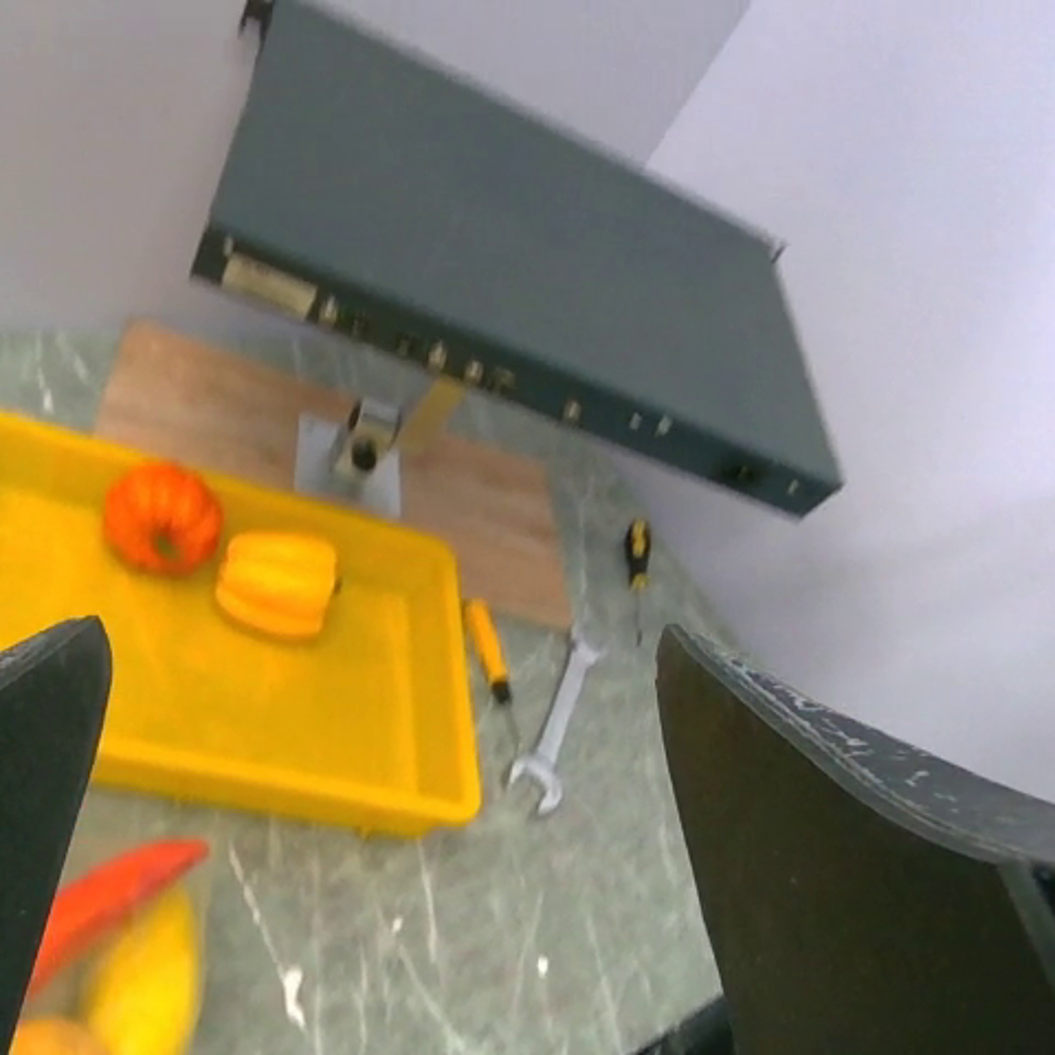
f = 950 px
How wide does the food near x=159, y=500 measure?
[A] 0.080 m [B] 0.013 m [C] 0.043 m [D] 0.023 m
A
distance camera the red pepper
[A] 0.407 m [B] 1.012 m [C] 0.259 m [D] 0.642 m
A
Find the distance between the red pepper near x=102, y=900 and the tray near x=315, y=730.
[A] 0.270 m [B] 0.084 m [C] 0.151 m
A
